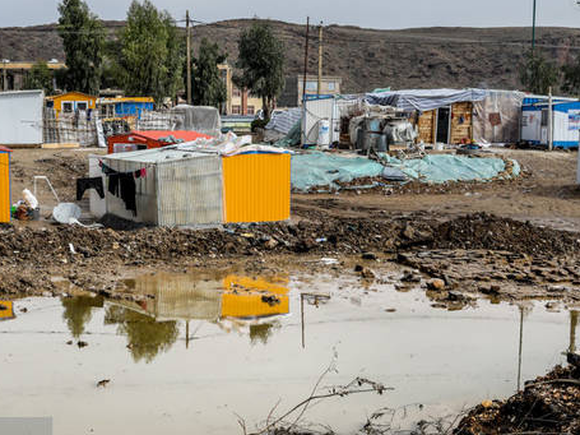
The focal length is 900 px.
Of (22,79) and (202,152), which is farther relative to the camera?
(22,79)

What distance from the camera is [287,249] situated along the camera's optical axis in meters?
18.7

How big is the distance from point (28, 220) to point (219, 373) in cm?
1104

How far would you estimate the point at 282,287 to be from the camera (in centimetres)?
1553

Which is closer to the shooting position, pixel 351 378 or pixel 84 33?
pixel 351 378

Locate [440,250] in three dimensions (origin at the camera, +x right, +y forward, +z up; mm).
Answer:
(3081, 18842, -692)

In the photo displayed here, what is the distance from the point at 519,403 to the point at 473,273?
8258mm

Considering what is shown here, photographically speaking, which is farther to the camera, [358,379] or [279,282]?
[279,282]

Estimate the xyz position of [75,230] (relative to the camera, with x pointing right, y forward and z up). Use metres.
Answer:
(-4.39, 18.12, -0.25)

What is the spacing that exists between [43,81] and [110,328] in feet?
178

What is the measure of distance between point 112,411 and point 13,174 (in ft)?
68.0

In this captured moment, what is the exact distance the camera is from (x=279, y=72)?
66.4 meters

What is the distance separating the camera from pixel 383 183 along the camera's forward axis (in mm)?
29012

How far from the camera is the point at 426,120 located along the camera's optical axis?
41152 millimetres

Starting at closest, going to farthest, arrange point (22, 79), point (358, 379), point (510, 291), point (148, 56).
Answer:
1. point (358, 379)
2. point (510, 291)
3. point (148, 56)
4. point (22, 79)

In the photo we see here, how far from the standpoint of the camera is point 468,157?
1275 inches

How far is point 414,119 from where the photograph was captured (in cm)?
4063

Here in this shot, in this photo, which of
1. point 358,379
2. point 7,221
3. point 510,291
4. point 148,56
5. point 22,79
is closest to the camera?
point 358,379

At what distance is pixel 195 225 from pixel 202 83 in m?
42.9

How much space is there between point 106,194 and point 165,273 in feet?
19.1

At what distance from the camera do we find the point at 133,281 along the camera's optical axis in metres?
15.5

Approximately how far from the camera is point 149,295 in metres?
14.6

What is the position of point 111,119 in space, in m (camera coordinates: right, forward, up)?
(-8.27, 41.34, 4.56)
